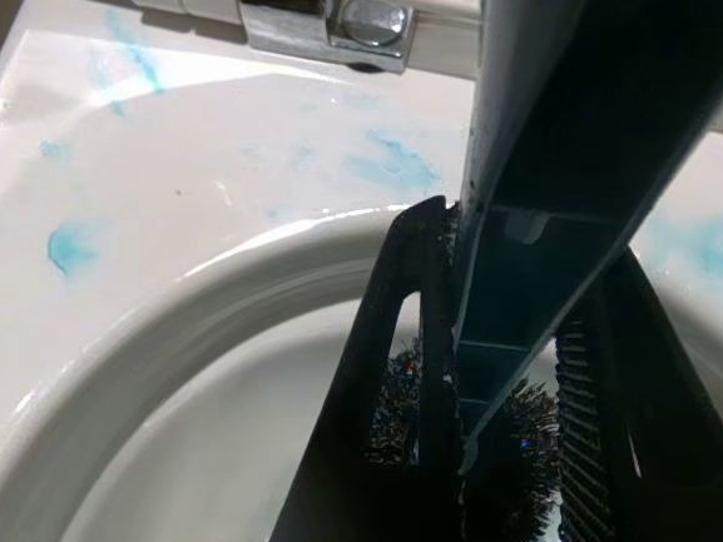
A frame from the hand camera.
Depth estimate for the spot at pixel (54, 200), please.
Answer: 0.266 m.
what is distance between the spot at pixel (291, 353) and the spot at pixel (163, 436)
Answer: 0.056 m.
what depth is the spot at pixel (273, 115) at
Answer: 0.276 m.
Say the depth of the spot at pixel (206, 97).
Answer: 0.279 m.
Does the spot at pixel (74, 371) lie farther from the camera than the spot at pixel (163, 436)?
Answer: No.
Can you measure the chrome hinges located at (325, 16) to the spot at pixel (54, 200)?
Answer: 0.106 m.
